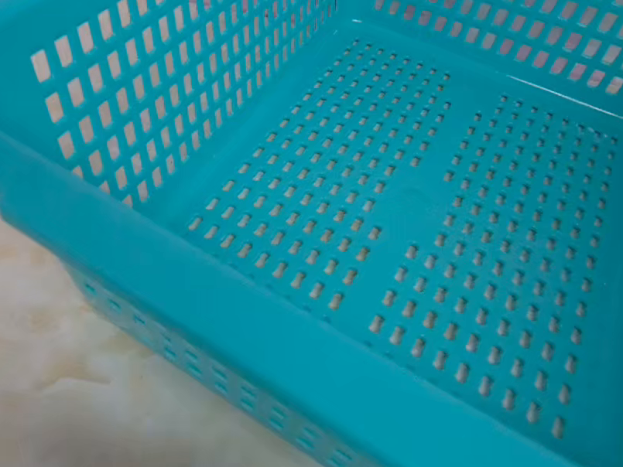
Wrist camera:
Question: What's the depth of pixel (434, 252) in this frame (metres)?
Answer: ~0.257 m

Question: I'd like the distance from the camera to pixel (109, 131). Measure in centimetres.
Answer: ~18.9 cm

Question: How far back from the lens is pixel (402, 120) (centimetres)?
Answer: ~32.7 cm

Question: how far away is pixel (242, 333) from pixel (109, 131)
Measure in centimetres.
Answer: ~13.1 cm

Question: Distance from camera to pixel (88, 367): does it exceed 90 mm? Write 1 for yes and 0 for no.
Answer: 1

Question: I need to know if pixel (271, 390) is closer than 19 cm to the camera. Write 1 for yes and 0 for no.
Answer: 1

